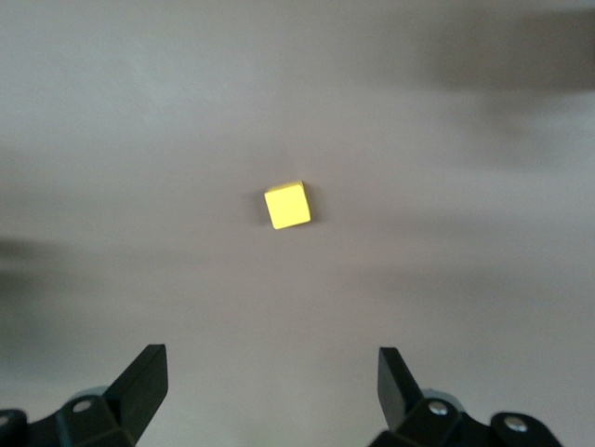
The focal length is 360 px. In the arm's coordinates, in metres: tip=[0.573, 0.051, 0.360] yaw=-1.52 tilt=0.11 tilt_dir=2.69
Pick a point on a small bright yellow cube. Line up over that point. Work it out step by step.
Small bright yellow cube: pixel (288, 207)
Where the gripper would land: (301, 220)
Error right in the image ≈ -0.016 m
Error up in the image ≈ 0.018 m
Image right, in the arm's axes = (cos(yaw), sin(yaw)) = (cos(-1.52), sin(-1.52)) = (0.051, -0.999)
Image up, in the arm's axes = (-sin(yaw), cos(yaw)) = (0.999, 0.051)
Move = error right × image right + error up × image up = -0.016 × (0.051, -0.999) + 0.018 × (0.999, 0.051) = (0.017, 0.017) m
Target = tip + move = (0.573, 0.051) + (0.017, 0.017) = (0.590, 0.068) m
Length of the move = √(0.017² + 0.017²) = 0.024 m
Lined up before moving (within 0.02 m)? 0.024 ≥ 0.02, so no
